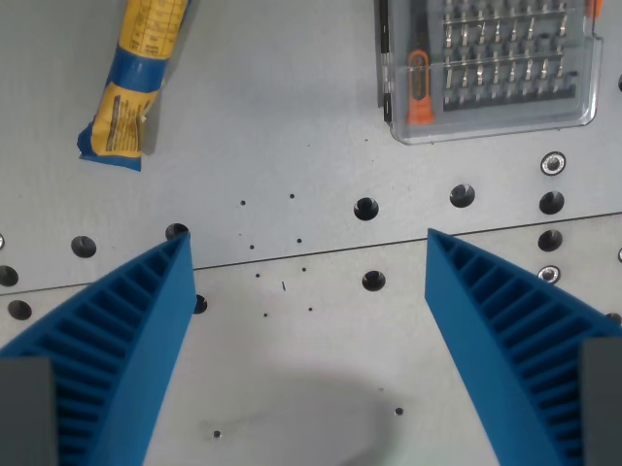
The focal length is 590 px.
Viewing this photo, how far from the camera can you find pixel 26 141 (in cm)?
40.9

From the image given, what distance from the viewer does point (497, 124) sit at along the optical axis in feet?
1.288

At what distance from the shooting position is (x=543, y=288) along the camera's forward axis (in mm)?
113

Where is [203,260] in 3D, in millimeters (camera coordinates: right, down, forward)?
(-85, 17, 453)

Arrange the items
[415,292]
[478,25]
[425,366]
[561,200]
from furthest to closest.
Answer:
[425,366] > [415,292] > [561,200] > [478,25]

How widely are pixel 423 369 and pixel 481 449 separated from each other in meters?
0.110

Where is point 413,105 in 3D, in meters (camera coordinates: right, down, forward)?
(0.065, -0.087, 0.384)

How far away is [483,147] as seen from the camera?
1.374 feet

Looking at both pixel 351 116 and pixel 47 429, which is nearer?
pixel 47 429

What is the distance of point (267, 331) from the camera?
48.3cm

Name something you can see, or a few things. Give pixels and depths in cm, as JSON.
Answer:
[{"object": "blue bag", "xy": [136, 83], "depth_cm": 36.1}, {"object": "grey table", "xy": [292, 116], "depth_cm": 40.6}]

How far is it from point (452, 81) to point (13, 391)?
34.4 centimetres

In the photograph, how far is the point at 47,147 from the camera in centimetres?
41.2

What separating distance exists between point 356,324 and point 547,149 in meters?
0.197

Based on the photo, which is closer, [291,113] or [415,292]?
[291,113]

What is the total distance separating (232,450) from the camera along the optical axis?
21.20 inches

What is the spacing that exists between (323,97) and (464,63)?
94 millimetres

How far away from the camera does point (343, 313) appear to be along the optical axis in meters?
0.477
